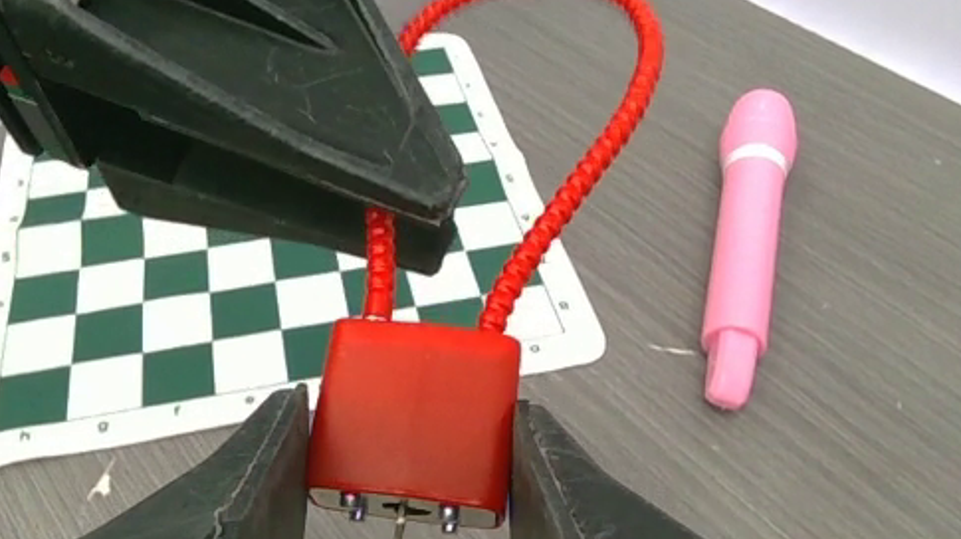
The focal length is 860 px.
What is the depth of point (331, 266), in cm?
49.5
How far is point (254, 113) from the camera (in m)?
0.15
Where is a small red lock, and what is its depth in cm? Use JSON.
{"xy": [409, 442], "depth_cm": 13.6}
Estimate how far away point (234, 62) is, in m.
0.15
